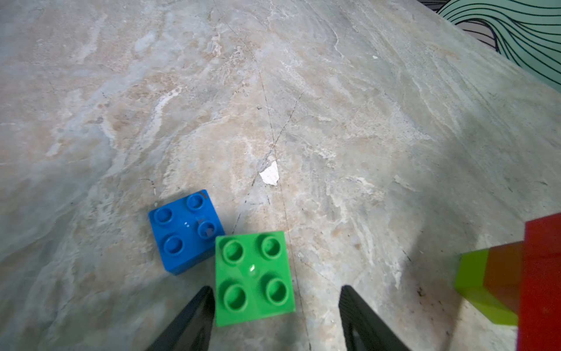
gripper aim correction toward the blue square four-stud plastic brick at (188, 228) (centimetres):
left 5, up 2
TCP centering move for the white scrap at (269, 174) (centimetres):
left 1, up 2
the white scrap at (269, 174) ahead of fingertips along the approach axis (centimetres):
8
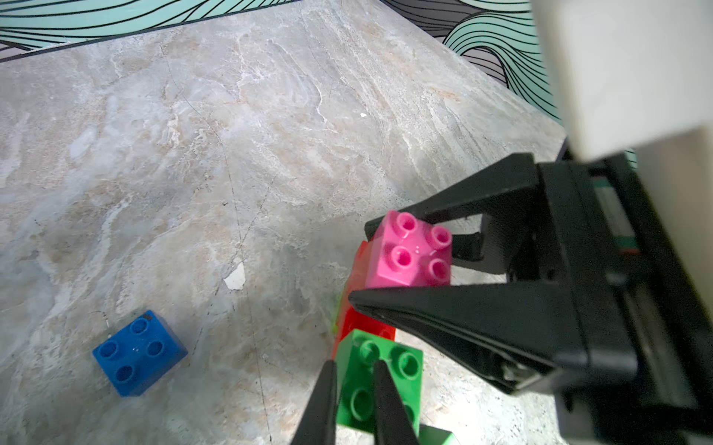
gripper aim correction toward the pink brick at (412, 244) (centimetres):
right 2, up 4
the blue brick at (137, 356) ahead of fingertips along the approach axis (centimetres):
3
